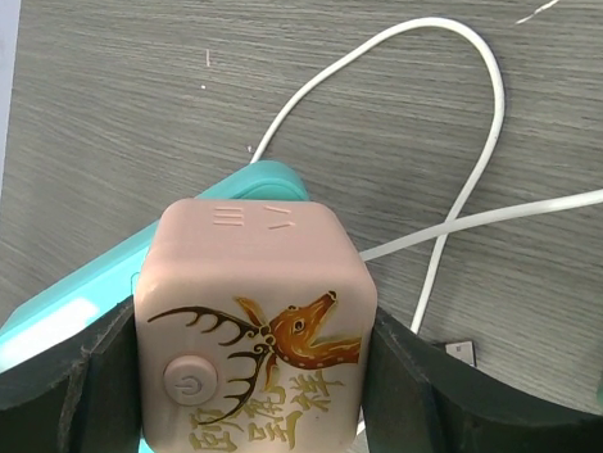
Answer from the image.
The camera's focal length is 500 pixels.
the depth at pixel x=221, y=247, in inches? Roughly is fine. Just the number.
5
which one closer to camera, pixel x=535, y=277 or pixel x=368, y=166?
pixel x=535, y=277
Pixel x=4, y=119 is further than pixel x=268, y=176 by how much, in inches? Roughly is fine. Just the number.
13
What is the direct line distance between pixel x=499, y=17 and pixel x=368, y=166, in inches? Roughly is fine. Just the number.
3
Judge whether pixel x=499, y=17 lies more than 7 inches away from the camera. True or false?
true
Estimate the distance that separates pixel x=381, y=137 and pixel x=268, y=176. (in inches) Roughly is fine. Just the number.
3
